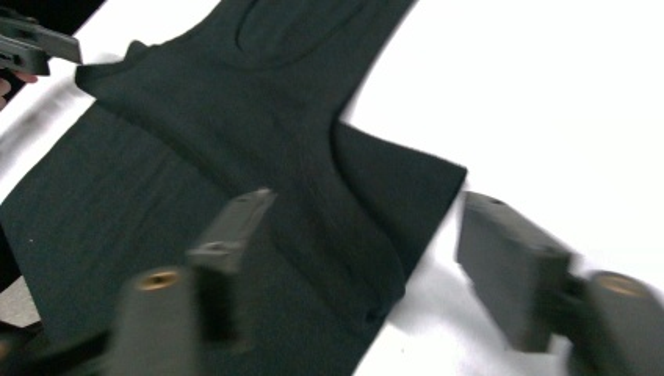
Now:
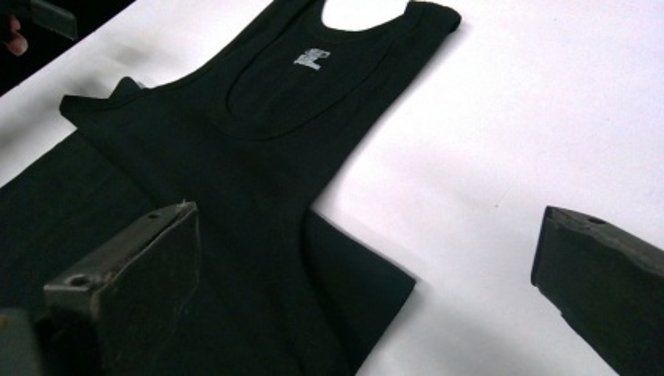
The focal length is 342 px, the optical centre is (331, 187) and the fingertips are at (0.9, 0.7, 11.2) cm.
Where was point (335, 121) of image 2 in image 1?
[353, 31]
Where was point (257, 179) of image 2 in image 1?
[277, 101]
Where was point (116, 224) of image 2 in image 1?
[143, 177]
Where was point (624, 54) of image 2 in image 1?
out of view
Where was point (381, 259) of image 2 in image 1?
[421, 155]
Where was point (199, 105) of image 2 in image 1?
[209, 50]
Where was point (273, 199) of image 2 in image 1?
[296, 115]
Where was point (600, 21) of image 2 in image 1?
out of view
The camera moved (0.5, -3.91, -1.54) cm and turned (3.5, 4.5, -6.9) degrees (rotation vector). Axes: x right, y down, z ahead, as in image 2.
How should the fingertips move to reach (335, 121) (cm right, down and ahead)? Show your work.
Same point in image 1: (353, 31)
Lens distortion: small
Corrected for the turn = (353, 31) rotated by (-3.5, -4.5, 6.9) degrees = (343, 58)
Disparity in y = 58 - 121 = -63 px
Pixels from centre = 58 - 187 = -129 px
Depth = (focal length * move down - pixels from centre * move ahead) / disparity = (342 * (-3.91) - (-129) * (-1.54)) / (-63) = (-1337.22 - 198.66) / (-63) = -1535.88 / (-63) = 24.4 cm
Right of the camera = (x - centre x) * depth / focal length = (335 - 331) * 24.4 / 342 = 0.3 cm
Down from the camera = (y - centre y) * depth / focal length = (121 - 187) * 24.4 / 342 = -4.7 cm
Offset = (right, down, depth) - fingertips = (0.3, -4.7, 24.4) - (0.9, 0.7, 11.2) = (-0.6, -5.4, 13.2) cm
Is that point where the fingertips would close? no
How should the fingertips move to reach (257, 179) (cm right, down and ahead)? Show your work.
Same point in image 1: (277, 101)
Lens distortion: small
Corrected for the turn = (277, 101) rotated by (-3.5, -4.5, 6.9) degrees = (260, 114)
Disparity in y = 114 - 179 = -65 px
Pixels from centre = 114 - 187 = -73 px
Depth = (focal length * move down - pixels from centre * move ahead) / disparity = (342 * (-3.91) - (-73) * (-1.54)) / (-65) = (-1337.22 - 112.42) / (-65) = -1449.64 / (-65) = 22.3 cm
Right of the camera = (x - centre x) * depth / focal length = (257 - 331) * 22.3 / 342 = -4.8 cm
Down from the camera = (y - centre y) * depth / focal length = (179 - 187) * 22.3 / 342 = -0.5 cm
Offset = (right, down, depth) - fingertips = (-4.8, -0.5, 22.3) - (0.9, 0.7, 11.2) = (-5.7, -1.2, 11.1) cm
Is that point where the fingertips would close? no
